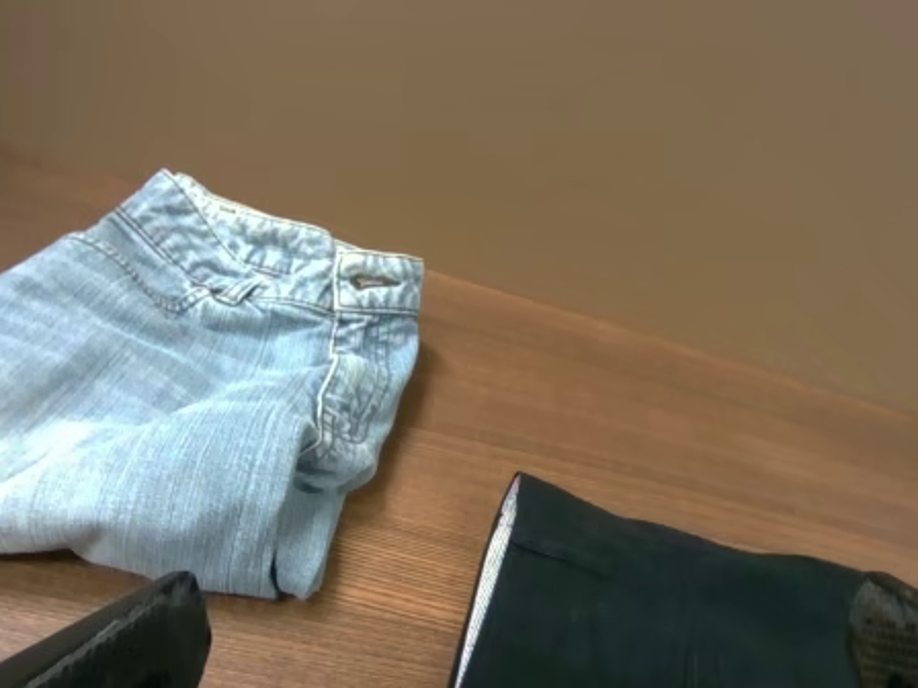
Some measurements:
### Lateral offset direction of the fabric seen at (144, 355) relative to the TCP: left or right?
a. right
b. left
b.

### Question for the scene: gripper goes 20 cm ahead in its facing direction — is the fabric seen at (144, 355) still beyond it?
a. Yes
b. No
a.

